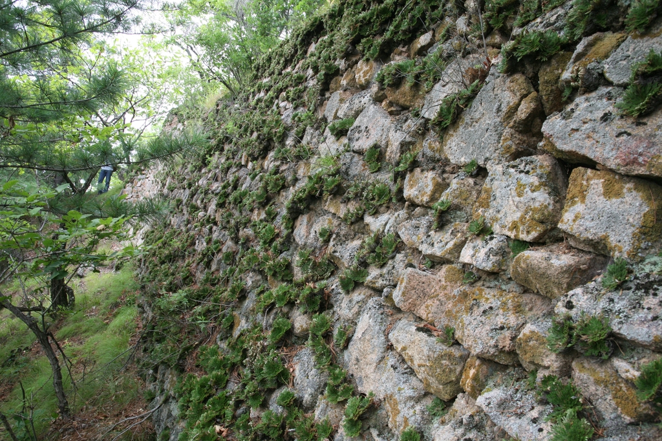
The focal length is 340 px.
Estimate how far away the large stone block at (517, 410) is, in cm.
163.9
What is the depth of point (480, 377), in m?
1.87
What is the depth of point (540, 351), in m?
1.67
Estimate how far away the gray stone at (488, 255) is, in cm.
207.0
